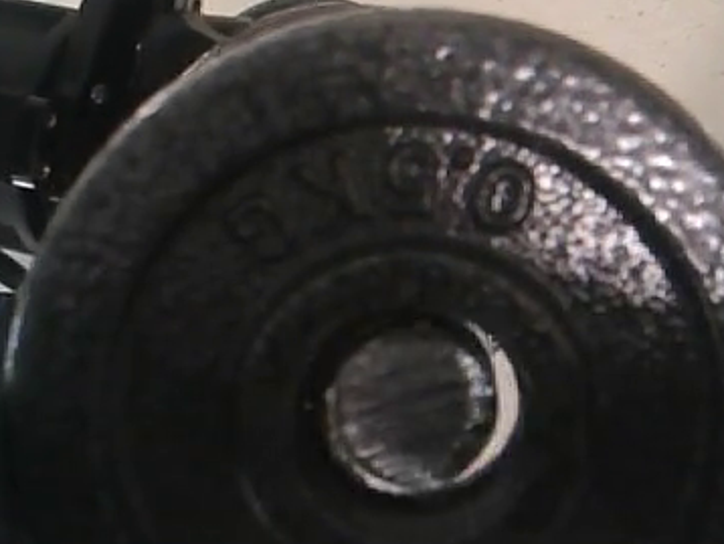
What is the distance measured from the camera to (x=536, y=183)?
0.100 metres

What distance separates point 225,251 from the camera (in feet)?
0.331

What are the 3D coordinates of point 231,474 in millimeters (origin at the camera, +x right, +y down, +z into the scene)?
(-13, 19, 100)

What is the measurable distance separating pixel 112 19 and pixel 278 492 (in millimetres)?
158

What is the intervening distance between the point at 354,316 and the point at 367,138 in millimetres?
19

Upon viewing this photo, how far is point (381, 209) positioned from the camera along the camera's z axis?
0.100 metres

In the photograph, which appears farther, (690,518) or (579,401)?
(579,401)

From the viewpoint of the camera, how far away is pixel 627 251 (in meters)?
0.102

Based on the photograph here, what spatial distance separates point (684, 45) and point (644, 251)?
210 millimetres

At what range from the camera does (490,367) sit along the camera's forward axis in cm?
10.7

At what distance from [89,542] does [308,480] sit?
29 millimetres

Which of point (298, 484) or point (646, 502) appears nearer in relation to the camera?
point (646, 502)

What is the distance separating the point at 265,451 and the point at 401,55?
0.144 feet

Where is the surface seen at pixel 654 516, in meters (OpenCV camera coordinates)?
(0.024, 0.020, 0.085)

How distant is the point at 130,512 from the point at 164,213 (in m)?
0.028

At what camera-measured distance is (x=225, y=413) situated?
0.107 m

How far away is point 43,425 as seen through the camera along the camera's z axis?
10.5 centimetres

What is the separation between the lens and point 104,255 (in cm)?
10.2

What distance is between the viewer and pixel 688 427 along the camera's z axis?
0.104 metres

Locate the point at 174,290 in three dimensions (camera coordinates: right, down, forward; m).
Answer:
(-0.019, 0.002, 0.102)
